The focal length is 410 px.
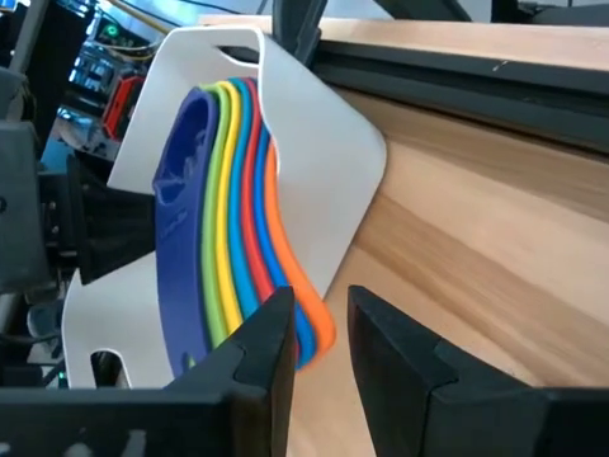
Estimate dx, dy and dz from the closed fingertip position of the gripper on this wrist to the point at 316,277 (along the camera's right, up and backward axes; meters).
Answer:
(0.000, -0.003, -0.078)

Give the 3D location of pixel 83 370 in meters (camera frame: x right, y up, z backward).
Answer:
(-0.135, -0.086, -0.243)

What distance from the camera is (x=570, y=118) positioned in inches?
4.82

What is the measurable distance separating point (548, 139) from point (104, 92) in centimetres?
336.3

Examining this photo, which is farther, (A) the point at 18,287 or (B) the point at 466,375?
(A) the point at 18,287

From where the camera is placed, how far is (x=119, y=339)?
0.261 m

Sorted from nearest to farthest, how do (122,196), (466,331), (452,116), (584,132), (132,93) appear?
(584,132)
(466,331)
(452,116)
(122,196)
(132,93)

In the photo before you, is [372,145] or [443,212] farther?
[372,145]

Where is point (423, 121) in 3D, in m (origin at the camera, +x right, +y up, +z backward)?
(0.051, 0.047, -0.182)

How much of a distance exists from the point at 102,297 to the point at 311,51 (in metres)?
0.202

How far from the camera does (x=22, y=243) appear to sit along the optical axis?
0.132m

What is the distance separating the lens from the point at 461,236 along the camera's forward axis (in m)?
0.157

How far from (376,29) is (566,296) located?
149 millimetres

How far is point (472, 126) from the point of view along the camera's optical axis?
0.164m

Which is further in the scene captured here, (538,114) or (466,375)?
(538,114)

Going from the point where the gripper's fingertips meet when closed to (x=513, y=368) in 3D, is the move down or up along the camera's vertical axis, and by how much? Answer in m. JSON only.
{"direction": "down", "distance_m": 0.026}

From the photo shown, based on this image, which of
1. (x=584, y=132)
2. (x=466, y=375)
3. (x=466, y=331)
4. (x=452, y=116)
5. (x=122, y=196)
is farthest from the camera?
(x=122, y=196)

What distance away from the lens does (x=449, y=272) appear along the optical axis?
157mm

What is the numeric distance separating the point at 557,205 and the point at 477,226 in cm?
2.6

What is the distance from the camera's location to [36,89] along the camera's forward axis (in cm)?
53.0

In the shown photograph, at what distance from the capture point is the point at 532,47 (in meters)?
0.146

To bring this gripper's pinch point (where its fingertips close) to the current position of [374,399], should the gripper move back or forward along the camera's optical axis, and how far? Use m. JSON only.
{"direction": "back", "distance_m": 0.021}

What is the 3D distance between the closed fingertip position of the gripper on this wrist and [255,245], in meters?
0.046

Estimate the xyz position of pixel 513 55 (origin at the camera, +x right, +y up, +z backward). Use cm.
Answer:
(7.5, 6.2, -15.0)

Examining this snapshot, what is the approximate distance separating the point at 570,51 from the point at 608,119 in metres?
0.034

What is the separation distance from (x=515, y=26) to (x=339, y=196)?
89mm

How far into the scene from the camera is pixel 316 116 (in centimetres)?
16.5
